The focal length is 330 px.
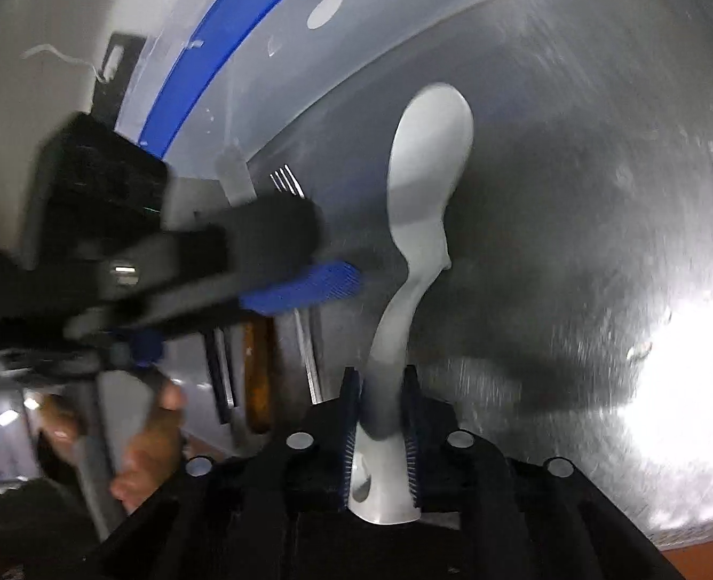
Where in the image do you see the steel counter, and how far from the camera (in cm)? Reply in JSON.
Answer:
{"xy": [617, 137], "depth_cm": 10.1}

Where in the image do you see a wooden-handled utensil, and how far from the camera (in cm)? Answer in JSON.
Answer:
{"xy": [258, 367], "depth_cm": 27.8}

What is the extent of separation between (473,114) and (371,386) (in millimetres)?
144

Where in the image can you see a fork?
(292, 190)

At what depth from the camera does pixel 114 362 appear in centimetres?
8.7

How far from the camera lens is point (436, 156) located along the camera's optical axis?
15.4 centimetres

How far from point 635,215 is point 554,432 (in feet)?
0.35

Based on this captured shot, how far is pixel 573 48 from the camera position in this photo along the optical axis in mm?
104

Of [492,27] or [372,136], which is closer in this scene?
[492,27]

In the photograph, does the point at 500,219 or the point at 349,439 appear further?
the point at 500,219

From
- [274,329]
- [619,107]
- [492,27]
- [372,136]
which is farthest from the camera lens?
[274,329]

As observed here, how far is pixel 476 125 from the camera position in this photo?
0.486 ft

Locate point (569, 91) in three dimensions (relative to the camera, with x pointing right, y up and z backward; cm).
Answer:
(10.1, 9.7, -11.3)

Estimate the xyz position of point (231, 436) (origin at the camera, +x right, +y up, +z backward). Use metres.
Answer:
(-0.154, -0.176, -0.351)

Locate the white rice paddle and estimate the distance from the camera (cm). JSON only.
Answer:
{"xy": [430, 158], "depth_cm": 15.6}

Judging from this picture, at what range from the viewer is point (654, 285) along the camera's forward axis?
95 millimetres

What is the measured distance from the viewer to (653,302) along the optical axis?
0.10 meters

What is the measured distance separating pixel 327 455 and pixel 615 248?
5.36 inches

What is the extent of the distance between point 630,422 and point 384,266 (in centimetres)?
15.9

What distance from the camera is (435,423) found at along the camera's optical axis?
91 mm

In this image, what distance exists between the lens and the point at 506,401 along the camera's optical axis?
0.14 m
